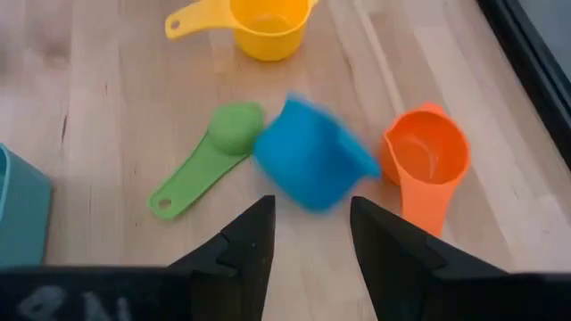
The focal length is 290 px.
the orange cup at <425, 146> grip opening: 6.8 cm
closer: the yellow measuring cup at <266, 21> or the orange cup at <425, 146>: The orange cup
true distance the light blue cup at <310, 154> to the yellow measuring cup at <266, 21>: 19.0 cm
